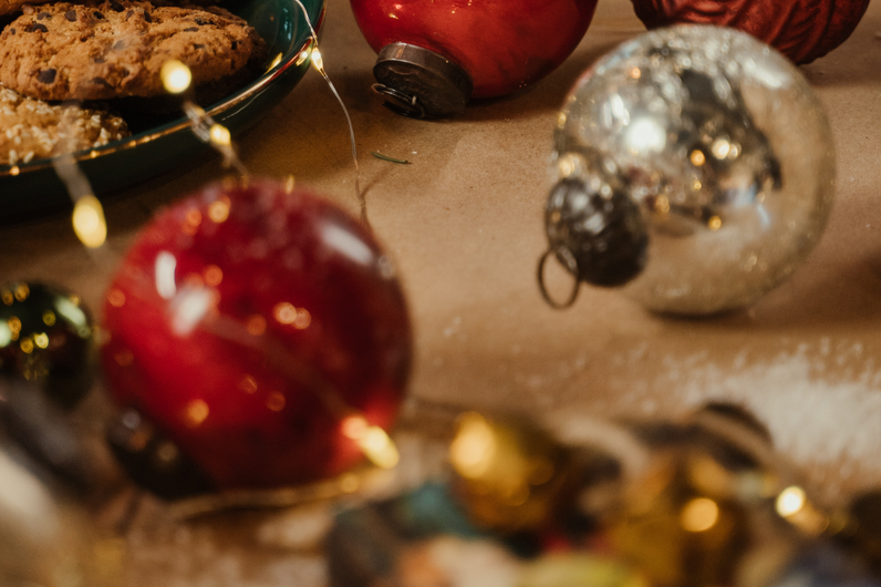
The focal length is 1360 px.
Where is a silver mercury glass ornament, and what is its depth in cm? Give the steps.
Location: (688, 172)
Edge pixels: (547, 298), (799, 72)
Apparent span = sqrt((799 - 547)^2 + (298 - 72)^2) = 338 px
Physical span: about 8.3 cm
Distance = focal length * physical span / apparent span = 1360 * 8.3 / 338 = 33.4 cm
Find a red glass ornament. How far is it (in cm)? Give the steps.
Location: (259, 333)
Edge pixels: (135, 243), (387, 426)
Apparent span = sqrt((387 - 135)^2 + (426 - 243)^2) = 311 px
Physical span: about 6.7 cm
Distance = focal length * physical span / apparent span = 1360 * 6.7 / 311 = 29.3 cm
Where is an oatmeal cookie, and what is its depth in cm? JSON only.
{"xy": [12, 117], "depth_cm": 38.5}
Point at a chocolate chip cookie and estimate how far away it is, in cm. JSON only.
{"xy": [117, 48], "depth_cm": 39.1}
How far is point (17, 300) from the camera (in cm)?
32.1
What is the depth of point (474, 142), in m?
0.441
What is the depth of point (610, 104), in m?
0.338
